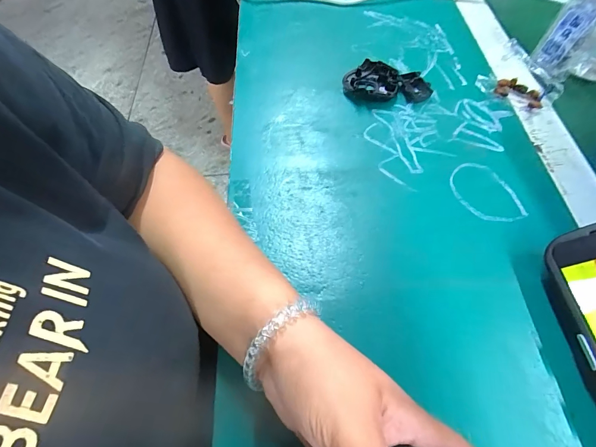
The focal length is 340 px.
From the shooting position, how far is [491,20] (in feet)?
1.505

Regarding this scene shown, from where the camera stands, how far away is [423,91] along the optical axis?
37.2cm

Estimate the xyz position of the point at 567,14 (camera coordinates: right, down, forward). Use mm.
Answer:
(284, -220, 355)

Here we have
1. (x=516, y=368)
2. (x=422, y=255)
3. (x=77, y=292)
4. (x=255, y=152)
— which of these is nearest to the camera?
(x=77, y=292)

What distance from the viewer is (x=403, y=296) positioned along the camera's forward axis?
0.866 feet

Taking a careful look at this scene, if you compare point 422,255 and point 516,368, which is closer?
point 516,368

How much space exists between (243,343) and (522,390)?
188 mm

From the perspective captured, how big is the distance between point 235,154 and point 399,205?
0.171m

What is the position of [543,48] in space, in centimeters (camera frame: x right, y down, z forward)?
(27.4, -19.6, 37.6)

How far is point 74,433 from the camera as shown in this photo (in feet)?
0.439

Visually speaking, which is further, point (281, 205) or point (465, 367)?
point (281, 205)

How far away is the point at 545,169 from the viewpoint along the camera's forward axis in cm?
31.8

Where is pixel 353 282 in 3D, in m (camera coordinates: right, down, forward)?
(0.045, 0.048, 0.273)

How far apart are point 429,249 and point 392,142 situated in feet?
0.403

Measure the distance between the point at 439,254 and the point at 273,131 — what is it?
0.688ft

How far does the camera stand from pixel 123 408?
0.153 meters

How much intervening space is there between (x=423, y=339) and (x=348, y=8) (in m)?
0.459

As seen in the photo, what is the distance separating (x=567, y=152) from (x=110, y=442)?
418 mm

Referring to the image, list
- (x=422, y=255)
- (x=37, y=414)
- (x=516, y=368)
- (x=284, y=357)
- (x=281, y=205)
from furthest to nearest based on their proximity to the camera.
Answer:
(x=281, y=205) → (x=422, y=255) → (x=516, y=368) → (x=284, y=357) → (x=37, y=414)

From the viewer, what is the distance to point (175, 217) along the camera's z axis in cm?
23.7

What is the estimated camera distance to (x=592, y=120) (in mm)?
390

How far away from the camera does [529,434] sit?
0.214 meters

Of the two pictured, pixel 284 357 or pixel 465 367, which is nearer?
pixel 284 357
